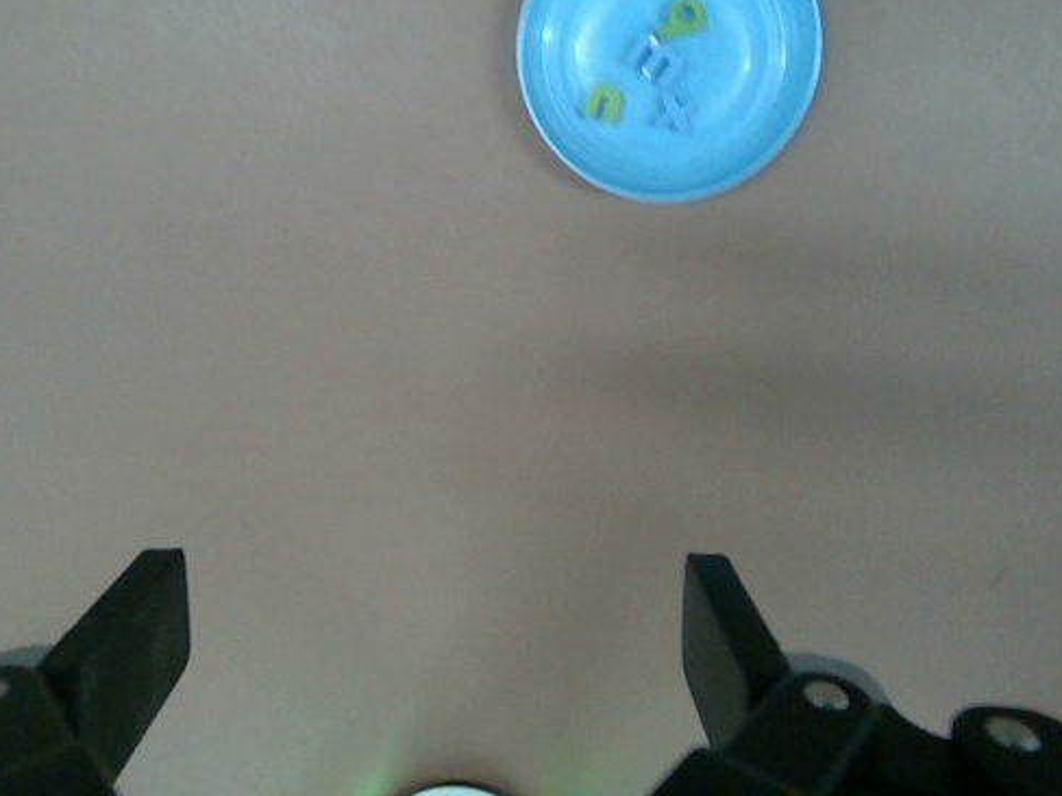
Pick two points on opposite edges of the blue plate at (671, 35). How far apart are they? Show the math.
Actual span ≈ 19.8 cm
Opposite edges: (519, 46), (821, 46)
Apparent span = 821 - 519 = 302 px
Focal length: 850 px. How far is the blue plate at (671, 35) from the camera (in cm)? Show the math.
Depth = focal length · actual span / apparent span = 850 · 19.8 / 302 = 55.7 cm
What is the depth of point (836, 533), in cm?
64.2
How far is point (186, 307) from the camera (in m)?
0.636
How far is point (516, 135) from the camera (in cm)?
59.7
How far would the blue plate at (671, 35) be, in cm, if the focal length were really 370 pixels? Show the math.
Depth = focal length · actual span / apparent span = 370 · 19.8 / 302 = 24.3 cm
